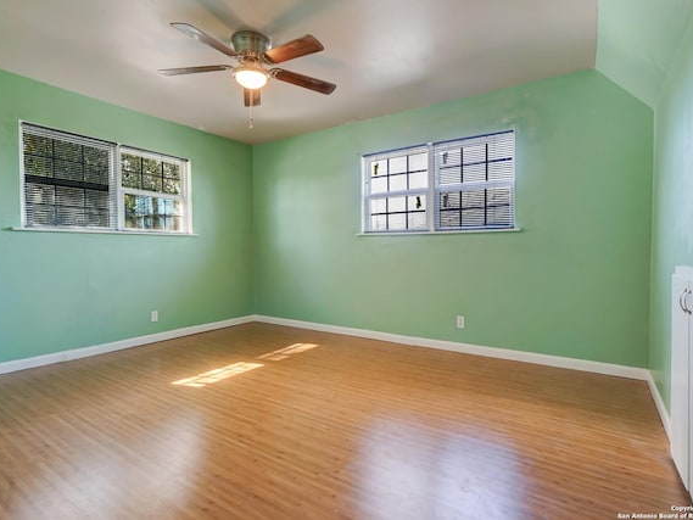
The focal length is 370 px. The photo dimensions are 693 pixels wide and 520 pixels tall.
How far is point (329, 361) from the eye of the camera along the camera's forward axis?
371 centimetres

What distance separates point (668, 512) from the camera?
62.6 inches

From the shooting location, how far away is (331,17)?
2527 millimetres

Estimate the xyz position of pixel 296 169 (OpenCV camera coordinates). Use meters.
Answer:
(-0.72, -1.29, 5.28)

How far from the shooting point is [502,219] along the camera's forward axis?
3851mm

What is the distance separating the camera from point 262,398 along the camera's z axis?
9.00 feet

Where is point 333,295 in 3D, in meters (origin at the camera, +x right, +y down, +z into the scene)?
(-0.19, 0.47, 4.97)

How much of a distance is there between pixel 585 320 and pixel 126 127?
5.07m

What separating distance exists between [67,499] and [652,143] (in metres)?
4.46

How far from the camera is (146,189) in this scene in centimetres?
437

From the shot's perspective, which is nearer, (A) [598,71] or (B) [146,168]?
(A) [598,71]

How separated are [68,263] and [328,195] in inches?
119

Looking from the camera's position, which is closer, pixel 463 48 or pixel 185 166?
pixel 463 48

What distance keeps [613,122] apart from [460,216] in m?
1.50

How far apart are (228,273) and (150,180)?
1.62 meters

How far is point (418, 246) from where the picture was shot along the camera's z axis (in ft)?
14.1

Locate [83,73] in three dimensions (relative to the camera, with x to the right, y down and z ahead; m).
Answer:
(-2.35, -1.66, 3.23)

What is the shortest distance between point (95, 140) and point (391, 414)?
3.99 meters

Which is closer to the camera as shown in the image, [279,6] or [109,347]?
[279,6]

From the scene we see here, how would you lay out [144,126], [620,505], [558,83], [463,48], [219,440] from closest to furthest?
[620,505]
[219,440]
[463,48]
[558,83]
[144,126]

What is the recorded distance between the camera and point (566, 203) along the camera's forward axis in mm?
3469

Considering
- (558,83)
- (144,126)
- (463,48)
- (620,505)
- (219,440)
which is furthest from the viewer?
(144,126)

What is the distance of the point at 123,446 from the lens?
2048 mm
